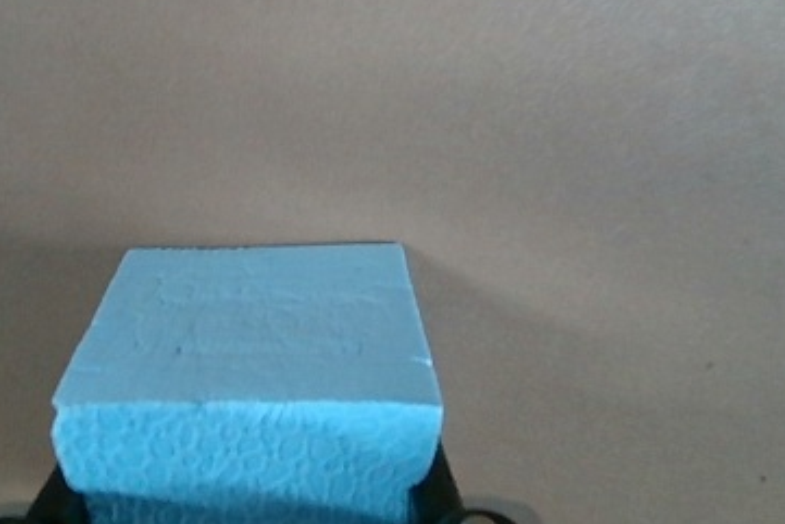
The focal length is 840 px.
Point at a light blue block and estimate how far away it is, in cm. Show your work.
Location: (248, 422)
Edge pixels: (57, 455), (431, 455)
Size in the image = 431 − 57 = 374 px
Actual size ≈ 5.6 cm
Depth = focal length × actual size / size in the image = 840 × 5.6 / 374 = 12.6 cm
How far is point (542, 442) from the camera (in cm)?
18.9
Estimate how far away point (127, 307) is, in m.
0.151
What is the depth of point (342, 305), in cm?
15.3
